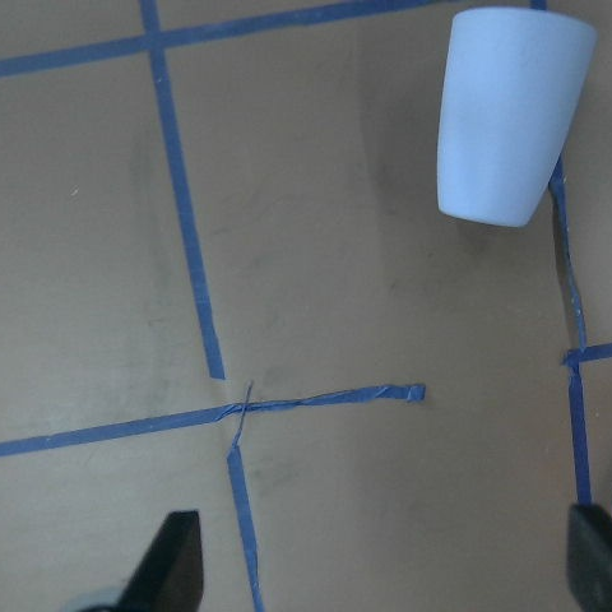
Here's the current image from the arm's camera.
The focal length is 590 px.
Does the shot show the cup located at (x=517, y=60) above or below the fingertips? above
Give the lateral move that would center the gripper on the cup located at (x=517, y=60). 0.079 metres to the right
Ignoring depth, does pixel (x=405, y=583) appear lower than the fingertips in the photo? yep
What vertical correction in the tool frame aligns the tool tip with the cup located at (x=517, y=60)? 0.169 metres up
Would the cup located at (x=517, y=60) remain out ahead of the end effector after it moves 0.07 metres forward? yep
